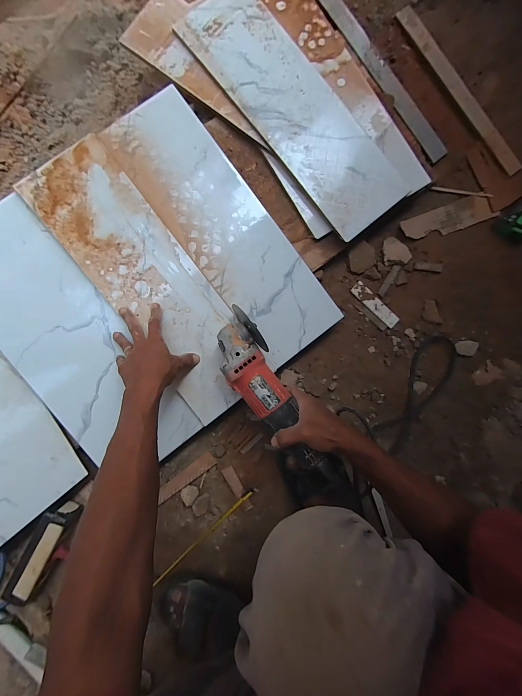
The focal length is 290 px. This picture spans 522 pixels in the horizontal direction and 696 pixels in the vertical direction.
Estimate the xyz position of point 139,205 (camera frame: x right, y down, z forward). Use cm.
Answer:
(-20.4, -23.9, 49.6)

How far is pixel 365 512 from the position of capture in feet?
1.791

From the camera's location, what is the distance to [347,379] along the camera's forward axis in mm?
579

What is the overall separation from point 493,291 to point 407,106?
1.387 ft

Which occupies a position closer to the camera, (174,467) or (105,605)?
(105,605)

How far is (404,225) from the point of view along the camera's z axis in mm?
592

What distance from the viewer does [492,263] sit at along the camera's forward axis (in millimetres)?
610

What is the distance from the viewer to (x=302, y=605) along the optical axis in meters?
0.173

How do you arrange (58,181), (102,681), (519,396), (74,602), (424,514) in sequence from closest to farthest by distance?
1. (102,681)
2. (74,602)
3. (424,514)
4. (58,181)
5. (519,396)

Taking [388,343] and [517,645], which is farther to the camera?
[388,343]

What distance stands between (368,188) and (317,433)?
44.8cm

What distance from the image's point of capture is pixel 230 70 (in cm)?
53.6

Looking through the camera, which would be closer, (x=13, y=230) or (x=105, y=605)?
(x=105, y=605)

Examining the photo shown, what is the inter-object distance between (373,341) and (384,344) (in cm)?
2.3

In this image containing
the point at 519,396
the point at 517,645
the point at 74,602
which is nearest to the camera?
the point at 517,645

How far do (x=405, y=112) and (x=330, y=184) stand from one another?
27.1 centimetres

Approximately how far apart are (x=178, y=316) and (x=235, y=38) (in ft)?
1.696

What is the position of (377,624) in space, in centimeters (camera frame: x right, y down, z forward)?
(6.5, 15.4, 16.4)

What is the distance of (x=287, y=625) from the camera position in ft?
0.558

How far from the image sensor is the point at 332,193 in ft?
1.751

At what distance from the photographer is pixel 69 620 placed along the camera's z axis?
22.1cm

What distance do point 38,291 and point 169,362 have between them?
0.274 meters

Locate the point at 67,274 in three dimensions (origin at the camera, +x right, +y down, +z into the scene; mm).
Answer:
(-323, -123, 493)
